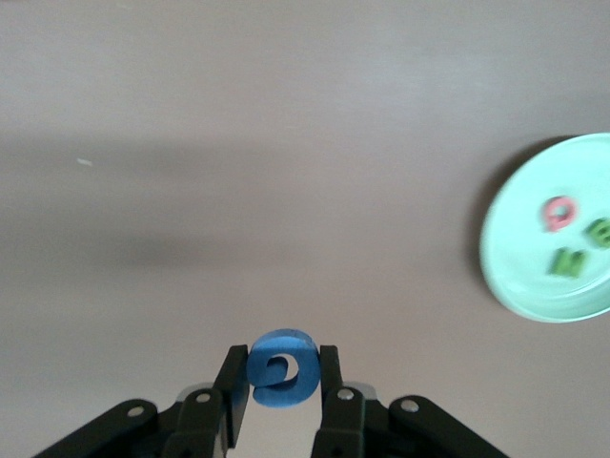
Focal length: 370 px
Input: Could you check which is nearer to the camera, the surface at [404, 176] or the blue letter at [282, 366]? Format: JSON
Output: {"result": "blue letter at [282, 366]"}
